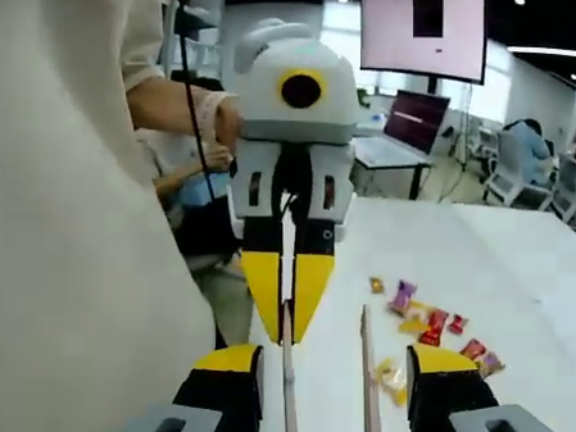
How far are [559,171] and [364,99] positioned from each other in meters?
2.11

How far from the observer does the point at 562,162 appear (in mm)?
1444

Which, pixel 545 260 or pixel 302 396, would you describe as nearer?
pixel 302 396

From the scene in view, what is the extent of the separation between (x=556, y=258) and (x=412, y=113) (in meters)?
0.75

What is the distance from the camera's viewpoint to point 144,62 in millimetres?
278

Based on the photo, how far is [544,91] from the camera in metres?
3.25

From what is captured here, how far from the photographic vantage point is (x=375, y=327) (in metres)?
0.39

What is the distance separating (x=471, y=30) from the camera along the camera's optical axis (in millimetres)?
508

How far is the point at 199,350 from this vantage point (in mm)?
285

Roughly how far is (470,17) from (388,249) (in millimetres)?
717

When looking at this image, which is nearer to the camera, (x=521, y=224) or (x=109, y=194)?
(x=109, y=194)

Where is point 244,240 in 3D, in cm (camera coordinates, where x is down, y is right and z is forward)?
(1.3, -2.4, 14.6)

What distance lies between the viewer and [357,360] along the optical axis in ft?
1.11

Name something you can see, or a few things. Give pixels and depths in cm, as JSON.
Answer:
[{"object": "wrapped snacks", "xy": [431, 335], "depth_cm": 35.1}]

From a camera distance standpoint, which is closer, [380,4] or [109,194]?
[109,194]

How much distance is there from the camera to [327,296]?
18.04 inches

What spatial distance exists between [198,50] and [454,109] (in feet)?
14.40

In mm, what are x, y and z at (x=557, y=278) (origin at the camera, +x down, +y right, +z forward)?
(167, 693, 434)
